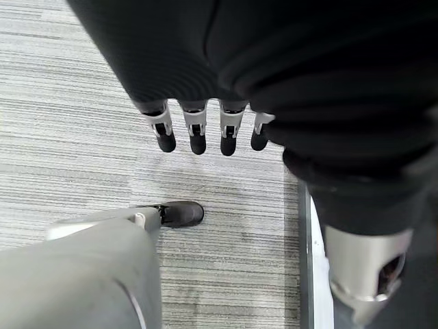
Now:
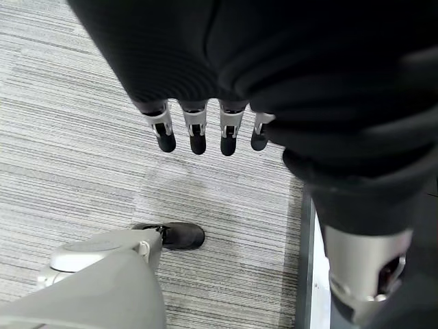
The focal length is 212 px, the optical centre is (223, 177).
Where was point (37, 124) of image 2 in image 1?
[19, 119]
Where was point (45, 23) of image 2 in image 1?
[11, 13]
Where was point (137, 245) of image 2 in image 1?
[133, 216]
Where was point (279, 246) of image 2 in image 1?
[278, 212]
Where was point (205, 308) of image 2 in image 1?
[212, 278]
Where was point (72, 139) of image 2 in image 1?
[57, 130]
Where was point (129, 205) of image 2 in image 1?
[125, 190]
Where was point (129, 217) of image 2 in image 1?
[126, 201]
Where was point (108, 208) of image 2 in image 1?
[104, 195]
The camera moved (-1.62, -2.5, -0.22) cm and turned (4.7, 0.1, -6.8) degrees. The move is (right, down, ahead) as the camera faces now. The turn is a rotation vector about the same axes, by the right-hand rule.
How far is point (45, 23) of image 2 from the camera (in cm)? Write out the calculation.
Same point in image 1: (11, 13)
Lens distortion: too large to triangulate
Depth by eye ≈ 59.6 cm
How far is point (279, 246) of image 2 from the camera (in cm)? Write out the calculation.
Same point in image 1: (278, 212)
Lens distortion: small
With the camera's turn undone = (278, 212) rotated by (-4.7, -0.1, 6.8) degrees = (273, 237)
Parallax in y = 237 - 246 = -9 px, too small to triangulate
Depth by eye ≈ 57.1 cm
